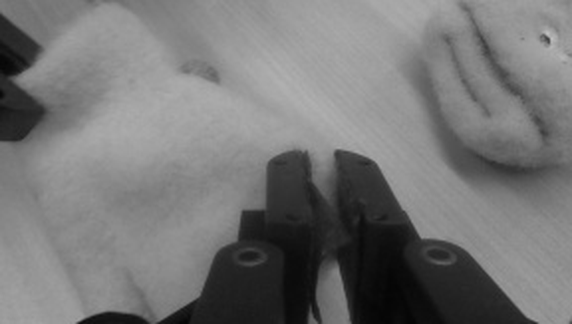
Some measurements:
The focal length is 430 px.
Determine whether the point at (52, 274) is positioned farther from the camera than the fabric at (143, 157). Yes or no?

Yes

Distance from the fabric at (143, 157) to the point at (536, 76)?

0.121 metres

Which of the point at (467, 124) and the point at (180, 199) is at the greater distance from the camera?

The point at (467, 124)

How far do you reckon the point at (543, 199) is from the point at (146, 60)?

0.134 metres

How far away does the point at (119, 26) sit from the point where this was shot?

0.123 metres

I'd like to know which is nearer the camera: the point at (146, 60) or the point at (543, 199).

The point at (146, 60)

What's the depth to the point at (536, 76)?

0.137 metres

